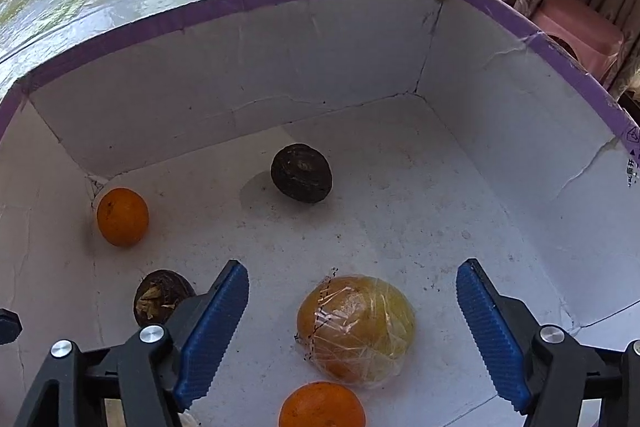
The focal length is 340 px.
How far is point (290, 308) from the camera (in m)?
0.185
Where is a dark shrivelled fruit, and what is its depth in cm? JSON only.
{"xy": [300, 169], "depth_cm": 20.9}
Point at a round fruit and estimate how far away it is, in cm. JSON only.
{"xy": [355, 325], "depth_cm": 15.3}
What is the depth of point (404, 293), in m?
0.195
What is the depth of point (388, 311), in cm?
16.1
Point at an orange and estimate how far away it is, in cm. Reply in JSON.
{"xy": [321, 417], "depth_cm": 12.6}
